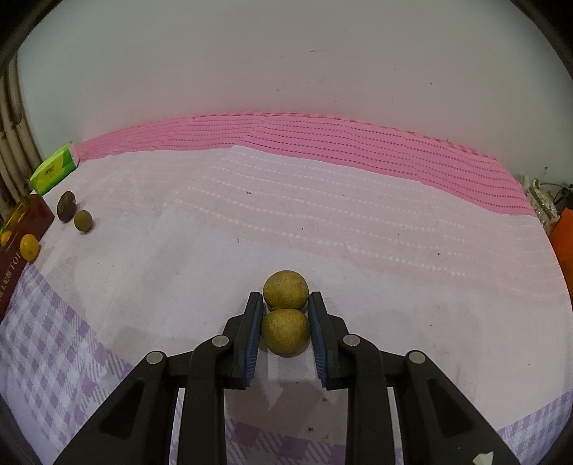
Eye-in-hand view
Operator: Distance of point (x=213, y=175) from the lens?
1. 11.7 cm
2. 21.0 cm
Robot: 2
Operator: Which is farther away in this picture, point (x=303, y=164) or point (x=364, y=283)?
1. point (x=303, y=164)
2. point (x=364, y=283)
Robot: 1
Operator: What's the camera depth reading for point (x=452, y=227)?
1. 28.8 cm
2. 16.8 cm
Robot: 2
